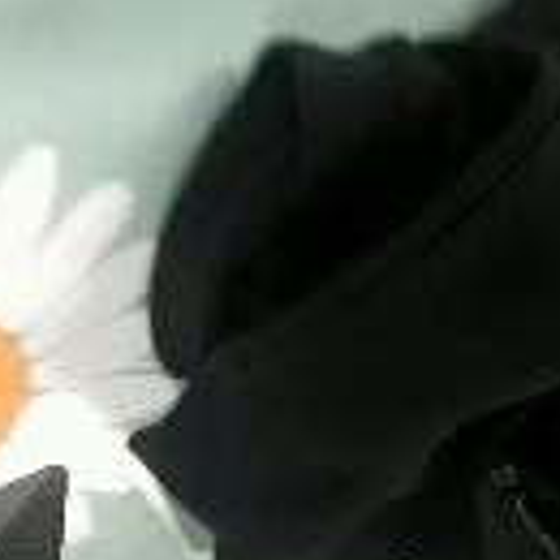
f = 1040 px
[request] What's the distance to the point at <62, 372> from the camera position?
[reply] about 249 millimetres
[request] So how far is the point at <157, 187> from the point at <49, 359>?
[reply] about 49 millimetres
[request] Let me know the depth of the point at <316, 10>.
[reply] about 264 millimetres
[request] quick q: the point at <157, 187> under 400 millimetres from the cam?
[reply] yes
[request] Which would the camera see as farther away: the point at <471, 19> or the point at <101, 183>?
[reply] the point at <471, 19>
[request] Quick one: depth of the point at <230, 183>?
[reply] about 254 millimetres
